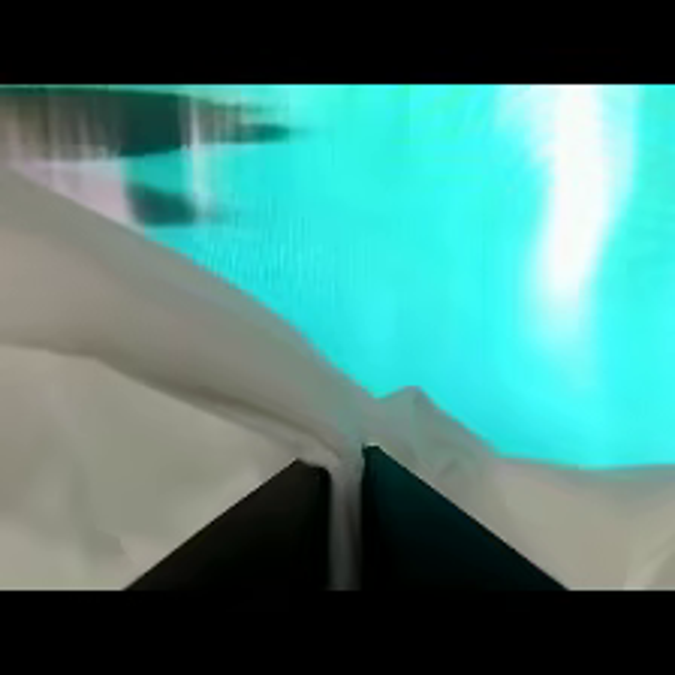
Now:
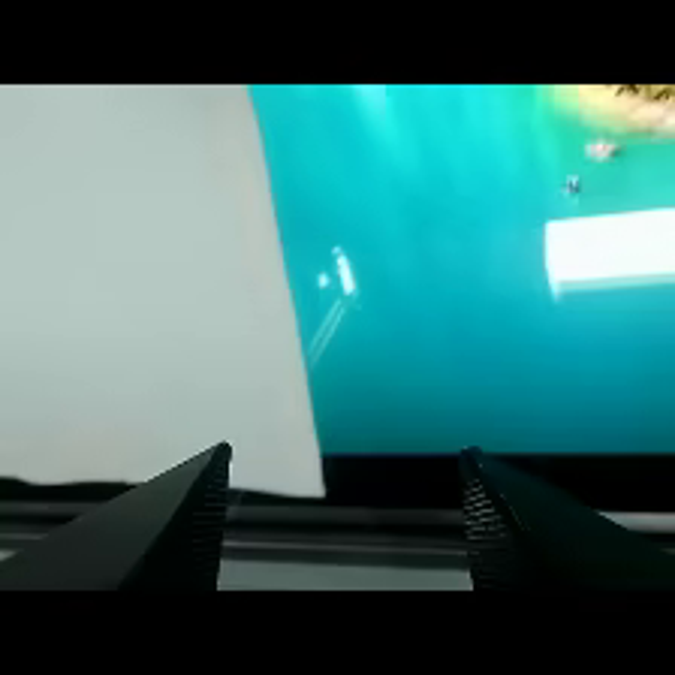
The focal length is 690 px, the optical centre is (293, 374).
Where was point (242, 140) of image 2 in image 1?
out of view
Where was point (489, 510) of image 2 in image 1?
on the gripper
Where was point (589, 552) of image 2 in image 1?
on the gripper
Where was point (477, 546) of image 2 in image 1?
on the gripper
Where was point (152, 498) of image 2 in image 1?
on the gripper
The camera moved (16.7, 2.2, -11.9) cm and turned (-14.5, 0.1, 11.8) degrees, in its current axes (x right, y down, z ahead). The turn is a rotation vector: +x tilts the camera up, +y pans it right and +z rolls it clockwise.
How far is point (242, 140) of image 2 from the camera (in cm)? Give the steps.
In image 1: out of view, so can't triangulate
Depth by eye: about 31.6 cm
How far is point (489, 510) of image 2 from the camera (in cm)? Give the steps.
In image 1: it moves with the camera, so can't triangulate
Depth by eye: about 14.4 cm
